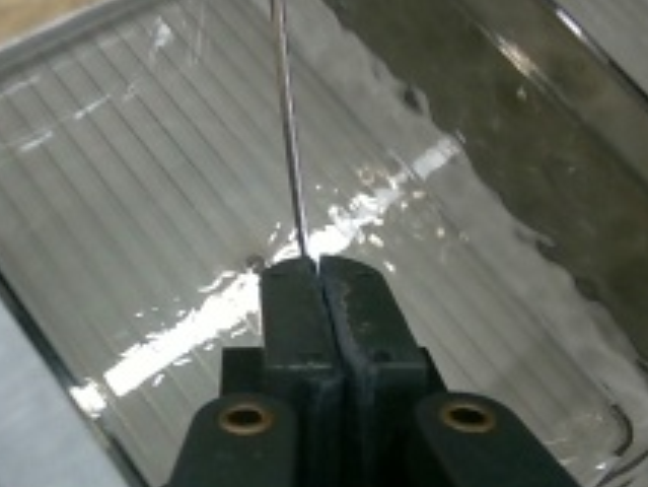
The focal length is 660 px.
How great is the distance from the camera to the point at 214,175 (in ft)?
0.801

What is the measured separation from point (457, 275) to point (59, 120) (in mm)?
159

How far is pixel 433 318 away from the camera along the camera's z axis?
241 millimetres

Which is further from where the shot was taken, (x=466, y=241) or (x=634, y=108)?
(x=466, y=241)

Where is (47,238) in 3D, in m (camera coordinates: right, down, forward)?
(-0.095, -0.002, 0.218)

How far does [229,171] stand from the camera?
9.70 inches

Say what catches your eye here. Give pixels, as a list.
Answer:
- thin metal rod (287,95)

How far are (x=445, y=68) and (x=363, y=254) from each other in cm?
7.3

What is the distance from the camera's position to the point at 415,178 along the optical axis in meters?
0.265

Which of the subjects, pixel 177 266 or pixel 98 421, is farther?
pixel 177 266

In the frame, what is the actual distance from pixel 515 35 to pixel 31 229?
0.563 ft

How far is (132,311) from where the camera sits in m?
0.215

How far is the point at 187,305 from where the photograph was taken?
22.0 centimetres

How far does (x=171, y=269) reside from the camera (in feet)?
0.735

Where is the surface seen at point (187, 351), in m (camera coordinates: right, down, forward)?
(-0.045, 0.035, 0.213)

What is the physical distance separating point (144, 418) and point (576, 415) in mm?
149

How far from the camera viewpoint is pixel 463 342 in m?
0.240

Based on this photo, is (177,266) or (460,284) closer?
(177,266)
